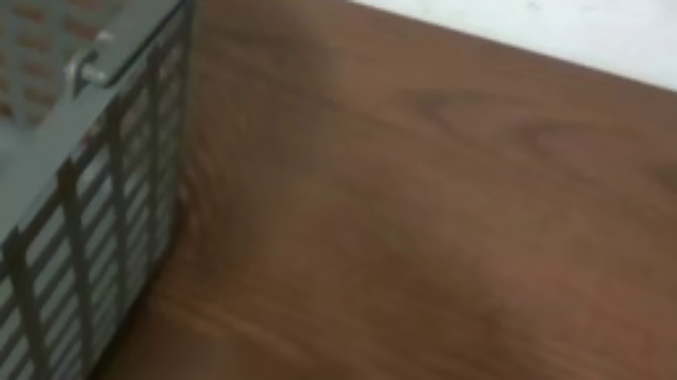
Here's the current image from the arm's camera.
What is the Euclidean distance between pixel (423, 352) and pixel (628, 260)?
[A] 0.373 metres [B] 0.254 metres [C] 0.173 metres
[C] 0.173 metres
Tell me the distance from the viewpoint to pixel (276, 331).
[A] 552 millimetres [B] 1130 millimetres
[A] 552 millimetres
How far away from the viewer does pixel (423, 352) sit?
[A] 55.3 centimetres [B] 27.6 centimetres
[A] 55.3 centimetres
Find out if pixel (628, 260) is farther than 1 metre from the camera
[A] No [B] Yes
[A] No
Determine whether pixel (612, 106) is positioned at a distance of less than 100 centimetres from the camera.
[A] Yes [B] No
[A] Yes
